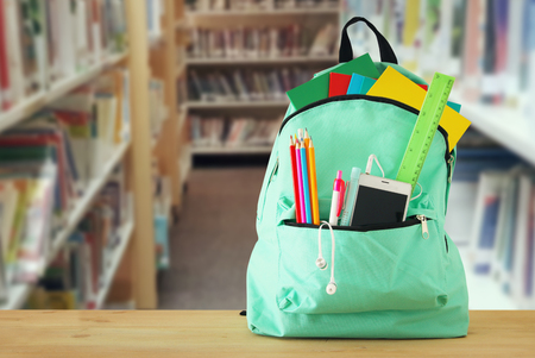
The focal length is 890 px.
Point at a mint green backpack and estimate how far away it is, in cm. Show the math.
Position in the image: (359, 256)
Edges: (357, 18), (357, 337)
Size in pixels = 337 - 18 = 319 px
True size ≈ 39.6 cm
Distance from the camera = focal length * true size / size in pixels = 890 * 39.6 / 319 = 110.5 cm
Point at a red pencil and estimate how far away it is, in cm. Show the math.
Position in the image: (295, 181)
Edges: (290, 136), (299, 221)
Size in pixels = sqrt((299 - 290)^2 + (221 - 136)^2) = 85 px
True size ≈ 10.8 cm
Distance from the camera = focal length * true size / size in pixels = 890 * 10.8 / 85 = 113.1 cm
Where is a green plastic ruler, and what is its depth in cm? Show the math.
Position in the image: (425, 129)
Edges: (406, 182), (445, 75)
Size in pixels = sqrt((445 - 406)^2 + (182 - 75)^2) = 114 px
True size ≈ 13.8 cm
Distance from the camera = focal length * true size / size in pixels = 890 * 13.8 / 114 = 107.7 cm
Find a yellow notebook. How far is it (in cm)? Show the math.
Position in the image: (415, 100)
Edges: (379, 77), (464, 132)
Size in pixels = sqrt((464 - 379)^2 + (132 - 77)^2) = 101 px
True size ≈ 12.7 cm
Distance from the camera = focal length * true size / size in pixels = 890 * 12.7 / 101 = 111.9 cm
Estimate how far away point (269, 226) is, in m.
1.169
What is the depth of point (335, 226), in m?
1.095
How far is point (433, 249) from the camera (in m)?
1.114
